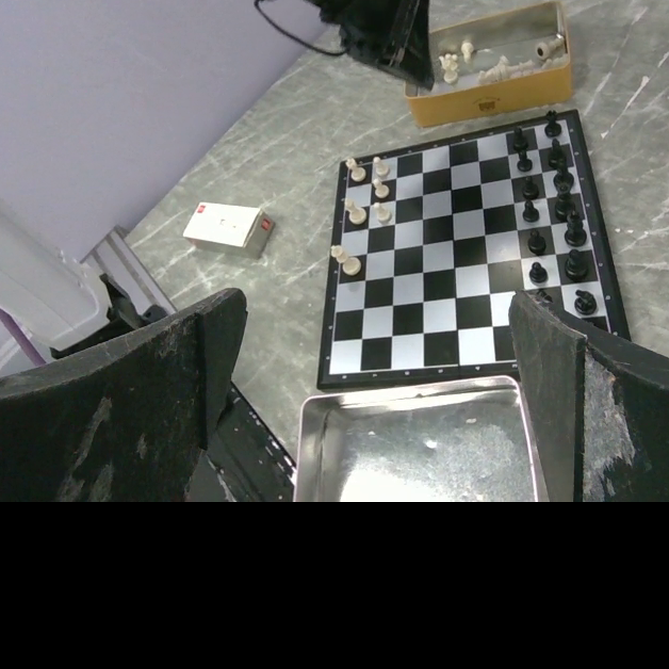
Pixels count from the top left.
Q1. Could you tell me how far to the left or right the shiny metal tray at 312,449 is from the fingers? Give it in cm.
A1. Roughly 6.7 centimetres to the left for the shiny metal tray at 312,449.

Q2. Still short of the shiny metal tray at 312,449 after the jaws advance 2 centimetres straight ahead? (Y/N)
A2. Y

